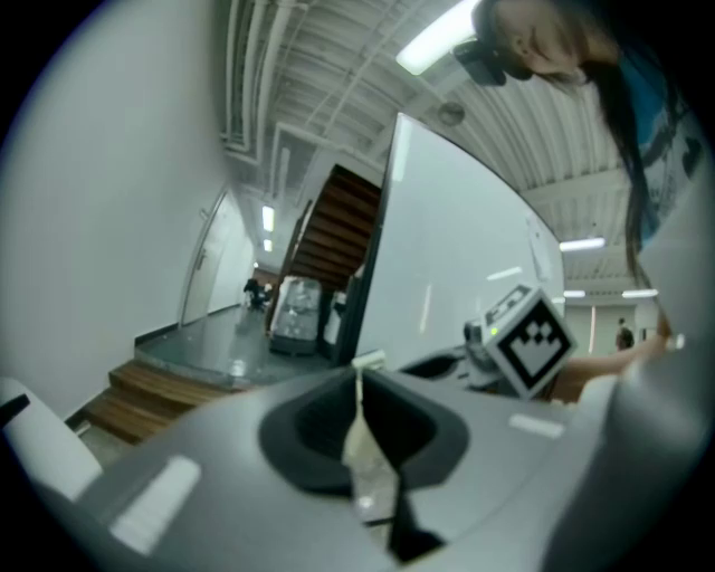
Seen from the camera, the spot at <249, 298> lies at a depth of 13 feet.
From the spot at <249, 298> to the spot at <208, 318> it is 6 feet.
Seen from the camera, of the spot at <392, 301> and the spot at <206, 235> the further one is the spot at <206, 235>.
From the lens, the spot at <251, 211> is about 9 feet away.
